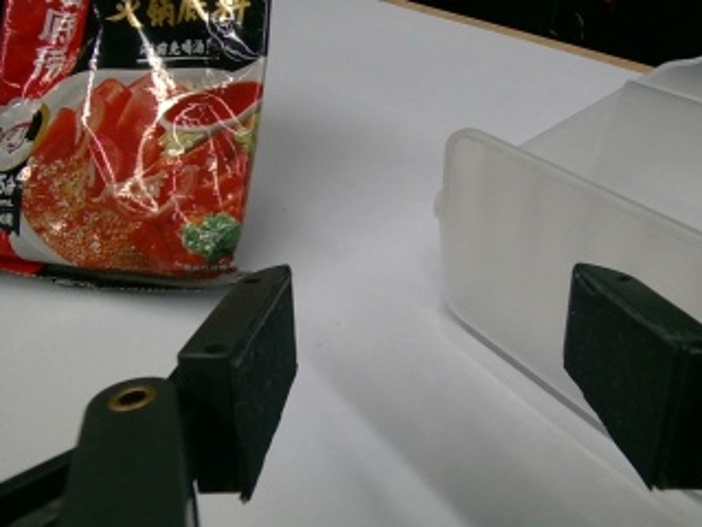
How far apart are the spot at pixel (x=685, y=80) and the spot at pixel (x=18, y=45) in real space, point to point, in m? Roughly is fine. around 0.35 m
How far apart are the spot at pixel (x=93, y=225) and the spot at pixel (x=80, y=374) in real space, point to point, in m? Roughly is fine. around 0.07 m
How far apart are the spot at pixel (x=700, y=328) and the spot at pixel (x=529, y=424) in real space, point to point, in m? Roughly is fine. around 0.11 m
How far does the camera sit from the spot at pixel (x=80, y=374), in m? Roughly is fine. around 0.20 m
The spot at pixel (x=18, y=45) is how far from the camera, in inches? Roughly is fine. around 9 in
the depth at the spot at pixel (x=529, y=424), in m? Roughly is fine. around 0.16 m
